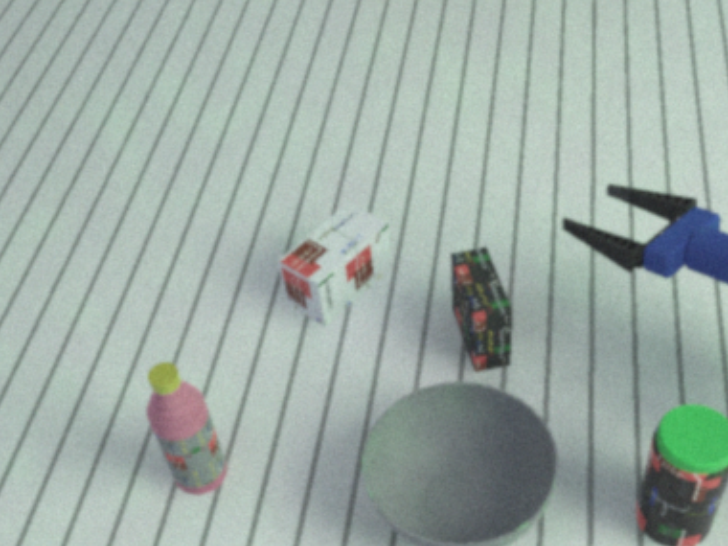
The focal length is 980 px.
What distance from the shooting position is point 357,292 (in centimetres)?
122.3

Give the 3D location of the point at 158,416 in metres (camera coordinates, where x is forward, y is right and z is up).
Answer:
(0.961, -0.204, -0.143)

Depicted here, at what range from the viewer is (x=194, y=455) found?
997 millimetres

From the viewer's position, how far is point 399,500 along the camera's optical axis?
3.291 ft

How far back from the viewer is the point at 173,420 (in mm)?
958

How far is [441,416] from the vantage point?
3.431 feet

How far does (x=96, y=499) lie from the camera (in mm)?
1056

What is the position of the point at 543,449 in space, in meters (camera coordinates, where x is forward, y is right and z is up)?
(0.988, 0.182, -0.180)

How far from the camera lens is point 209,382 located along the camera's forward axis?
1157 millimetres

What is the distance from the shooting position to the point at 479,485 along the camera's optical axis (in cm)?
102.1

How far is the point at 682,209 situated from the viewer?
1084 millimetres
